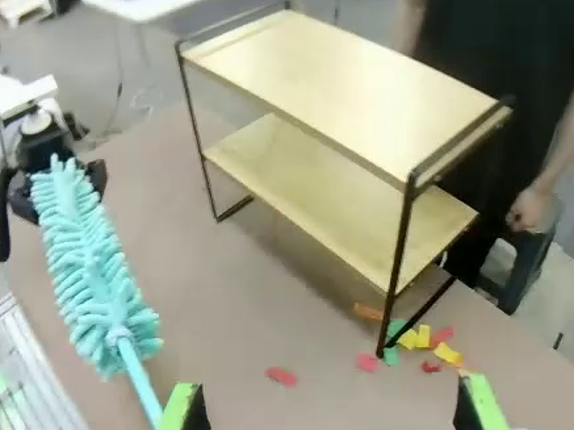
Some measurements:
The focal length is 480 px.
Please tell me the depth of the surface at (490, 317) as seen from the camera.
1: 42 in
2: 18 in
3: 28 in
4: 64 in
-> 3: 28 in
Which is nearer in depth, the surface at (515, 280) or the surface at (547, 428)?
1: the surface at (515, 280)
2: the surface at (547, 428)
-> 2: the surface at (547, 428)
which is deeper the surface at (225, 82) or the surface at (371, 15)
1: the surface at (225, 82)
2: the surface at (371, 15)
-> 2: the surface at (371, 15)
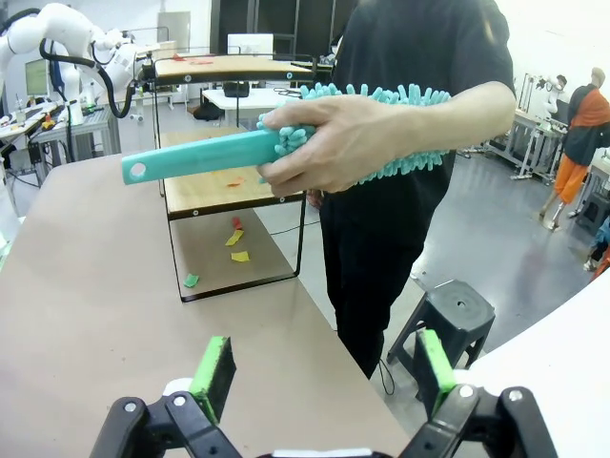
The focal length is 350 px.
Please tell me the depth of the surface at (546, 387) as seen from the camera.
1: 9 in
2: 28 in
3: 47 in
4: 16 in
-> 4: 16 in
Which is nearer in depth, the surface at (65, 253) or the surface at (487, 273)?
1: the surface at (487, 273)
2: the surface at (65, 253)
-> 2: the surface at (65, 253)
which is deeper the surface at (23, 154) or the surface at (47, 336)
1: the surface at (47, 336)
2: the surface at (23, 154)
-> 2: the surface at (23, 154)
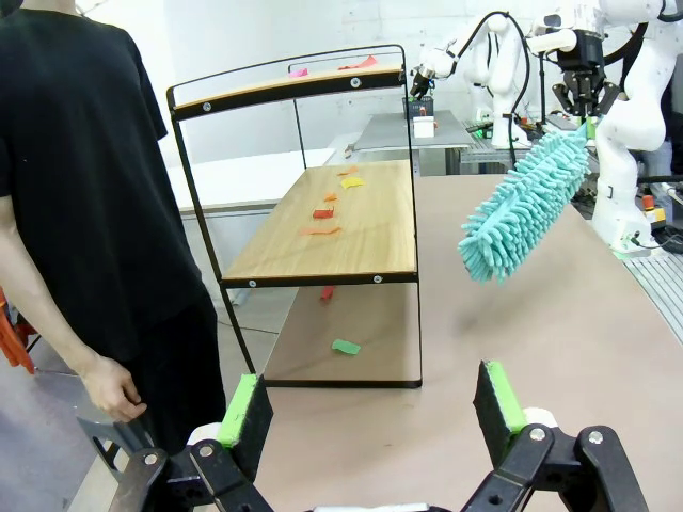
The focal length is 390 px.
Please tell me the depth of the surface at (188, 42) as seen from the camera.
1: 67 in
2: 35 in
-> 1: 67 in
Which is nearer in depth, the surface at (27, 270) or the surface at (422, 145)?
1: the surface at (422, 145)
2: the surface at (27, 270)
-> 2: the surface at (27, 270)
which is deeper the surface at (113, 264) or the surface at (285, 237)
1: the surface at (113, 264)
2: the surface at (285, 237)
-> 1: the surface at (113, 264)
